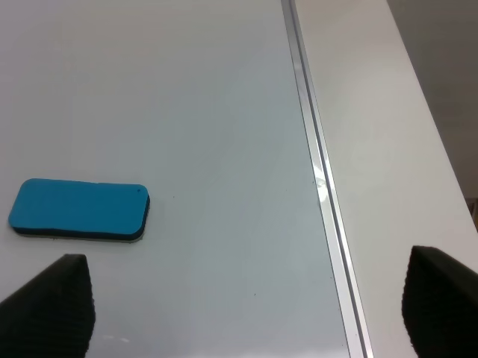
how far to the eraser from the fingertips
29.2 cm
